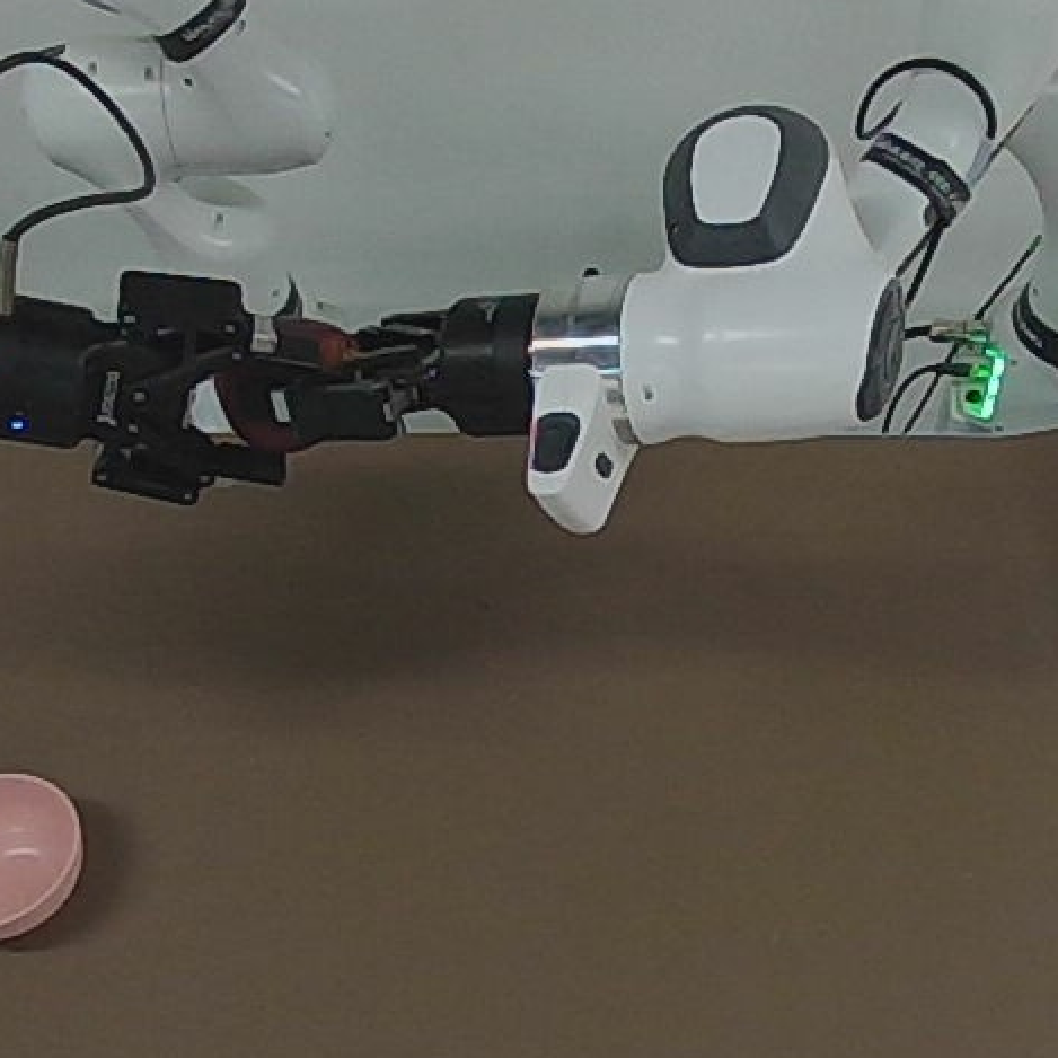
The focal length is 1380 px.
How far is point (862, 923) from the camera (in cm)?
96.6
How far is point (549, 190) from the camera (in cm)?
176.8
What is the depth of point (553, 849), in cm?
99.4
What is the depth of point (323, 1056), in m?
0.901
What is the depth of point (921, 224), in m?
0.805
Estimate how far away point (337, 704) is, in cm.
106.9
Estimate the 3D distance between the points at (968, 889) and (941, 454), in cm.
44.1
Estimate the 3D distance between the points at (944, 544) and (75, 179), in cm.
77.6
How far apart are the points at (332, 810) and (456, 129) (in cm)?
102.5
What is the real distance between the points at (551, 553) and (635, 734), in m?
0.195
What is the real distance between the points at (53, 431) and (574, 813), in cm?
45.8
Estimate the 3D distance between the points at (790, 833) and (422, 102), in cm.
110.1
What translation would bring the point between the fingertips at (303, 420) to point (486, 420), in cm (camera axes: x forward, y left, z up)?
-4.8, -10.7, -0.9
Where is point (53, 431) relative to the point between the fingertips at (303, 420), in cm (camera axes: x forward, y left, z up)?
-7.2, 11.0, -2.0
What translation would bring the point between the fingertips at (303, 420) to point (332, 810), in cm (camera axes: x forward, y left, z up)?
24.2, 3.6, -24.0
